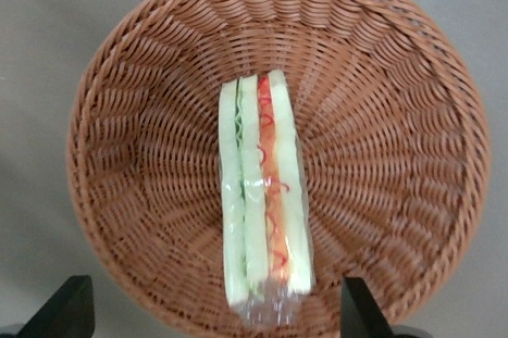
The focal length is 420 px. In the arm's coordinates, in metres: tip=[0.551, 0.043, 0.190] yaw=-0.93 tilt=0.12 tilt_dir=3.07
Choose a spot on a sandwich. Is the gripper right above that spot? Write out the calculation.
Sandwich: pixel (267, 190)
Where the gripper would land: (243, 192)
Gap right in the image ≈ 0.015 m
Gap up in the image ≈ 0.001 m
Image right, in the arm's axes = (cos(yaw), sin(yaw)) = (cos(-0.93), sin(-0.93)) = (0.598, -0.802)
Image up, in the arm's axes = (-sin(yaw), cos(yaw)) = (0.802, 0.598)
Move = gap right × image right + gap up × image up = 0.015 × (0.598, -0.802) + 0.001 × (0.802, 0.598) = (0.010, -0.011) m
Target = tip + move = (0.551, 0.043) + (0.010, -0.011) = (0.561, 0.032) m
Distance to move = √(0.010² + (-0.011)²) = 0.015 m
Lined up (within 0.02 m)? 0.015 < 0.02, so yes
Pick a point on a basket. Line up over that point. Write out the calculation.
Basket: pixel (391, 133)
Where the gripper would land: (243, 192)
Gap right in the image ≈ 0.106 m
Gap up in the image ≈ 0.020 m
Image right, in the arm's axes = (cos(yaw), sin(yaw)) = (cos(-0.93), sin(-0.93)) = (0.598, -0.802)
Image up, in the arm's axes = (-sin(yaw), cos(yaw)) = (0.802, 0.598)
Move = gap right × image right + gap up × image up = 0.106 × (0.598, -0.802) + 0.020 × (0.802, 0.598) = (0.079, -0.073) m
Target = tip + move = (0.551, 0.043) + (0.079, -0.073) = (0.630, -0.030) m
Distance to move = √(0.079² + (-0.073)²) = 0.108 m
Already lined up (within 0.02 m)? 0.108 ≥ 0.02, so no
